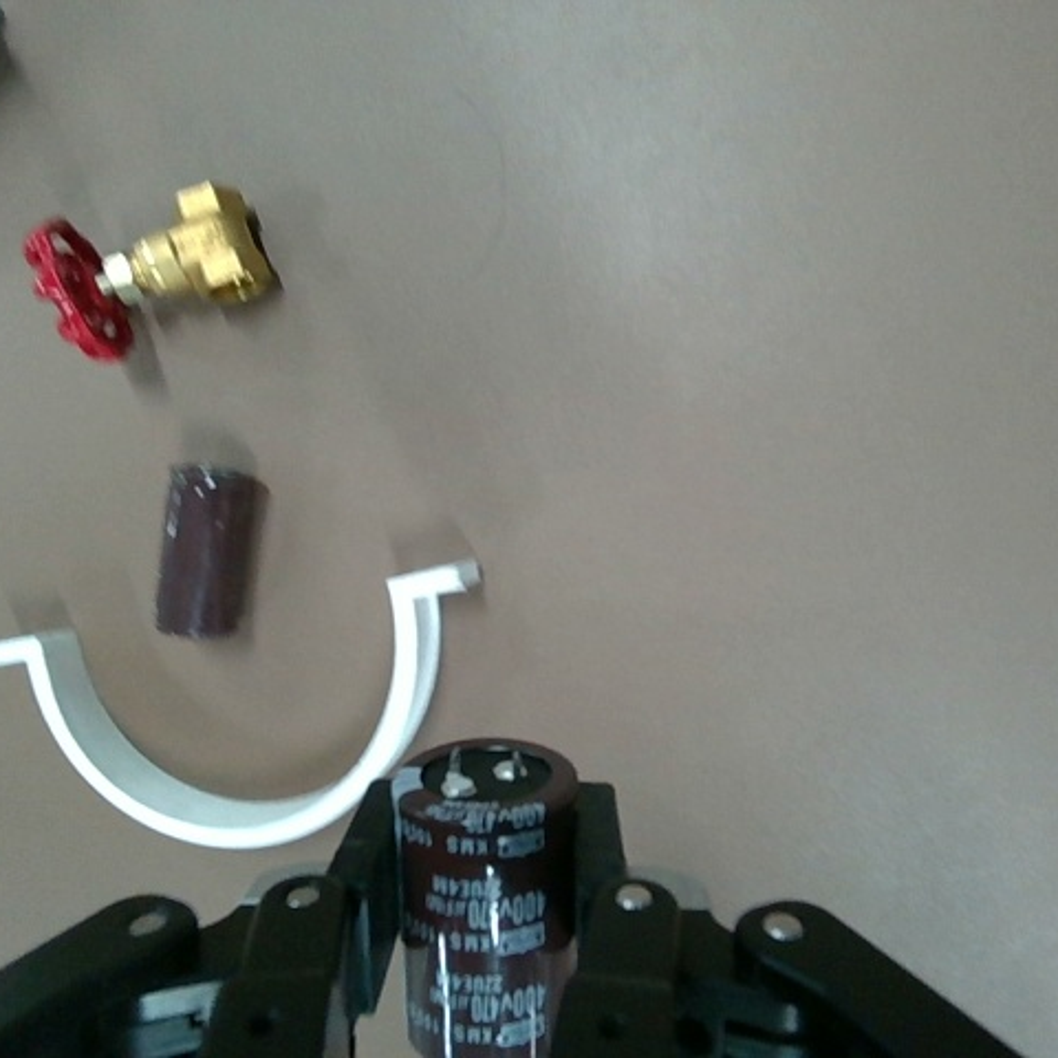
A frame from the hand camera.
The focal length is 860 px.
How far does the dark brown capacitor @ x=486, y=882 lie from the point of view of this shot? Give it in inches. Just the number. 5.0
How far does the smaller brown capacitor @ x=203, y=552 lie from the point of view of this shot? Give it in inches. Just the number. 12.2
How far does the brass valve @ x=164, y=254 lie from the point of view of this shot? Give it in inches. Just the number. 11.8
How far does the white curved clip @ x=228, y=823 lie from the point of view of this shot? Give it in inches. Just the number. 12.8
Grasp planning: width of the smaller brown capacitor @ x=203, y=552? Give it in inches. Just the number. 1.4
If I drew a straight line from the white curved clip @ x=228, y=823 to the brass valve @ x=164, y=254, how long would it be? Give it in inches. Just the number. 8.3
